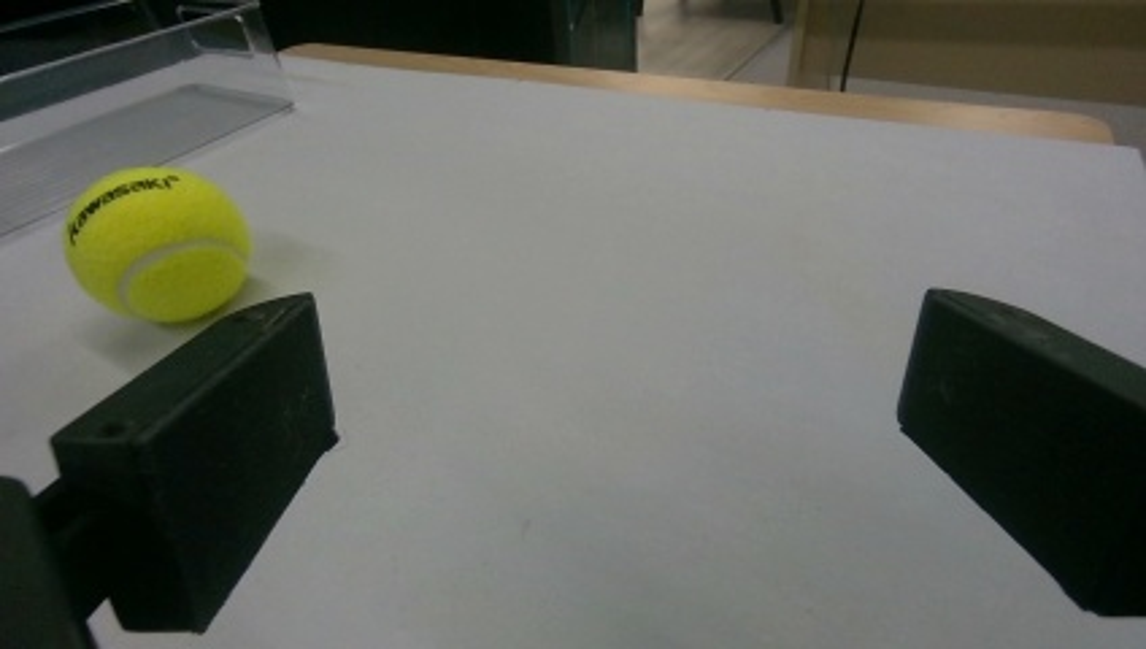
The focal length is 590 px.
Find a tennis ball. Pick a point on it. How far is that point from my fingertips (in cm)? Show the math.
Where the fingertips would meet: at (618, 358), depth ≈ 11.2 cm
Tennis ball: at (158, 239), depth ≈ 22.7 cm
Ahead = object depth − fingertip depth = 22.7 − 11.2 = 11.5 cm
Right of the fingertips ≈ -17.0 cm
Down from the fingertips ≈ -4.0 cm
Distance = √(ahead² + right² + down²) = √(11.5² + (-17.0)² + (-4.0)²) = 20.9 cm
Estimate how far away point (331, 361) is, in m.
0.24
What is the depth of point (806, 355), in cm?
21.5
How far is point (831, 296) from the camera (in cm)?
23.7
